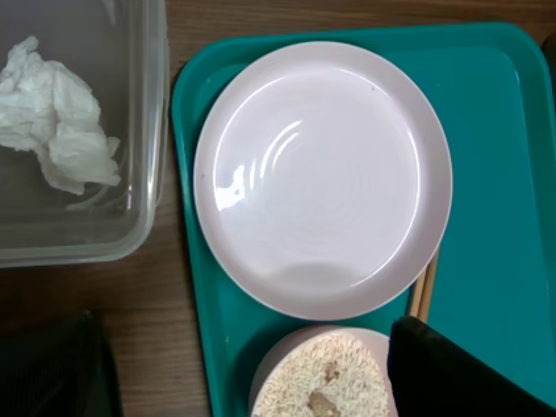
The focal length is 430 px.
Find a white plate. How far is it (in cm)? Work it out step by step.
Position in the image: (325, 166)
Edge pixels: (323, 42), (323, 318)
Size in the image = 318 − 42 = 276 px
Real size ≈ 18.5 cm
Depth = focal length × real size ÷ size in the image = 430 × 18.5 ÷ 276 = 28.8 cm
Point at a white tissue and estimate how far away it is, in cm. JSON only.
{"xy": [32, 112], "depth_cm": 22.6}
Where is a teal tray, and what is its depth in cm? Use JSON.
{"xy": [505, 307], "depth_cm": 34.2}
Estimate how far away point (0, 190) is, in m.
0.256
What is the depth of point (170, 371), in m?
0.281
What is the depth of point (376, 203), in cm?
31.1
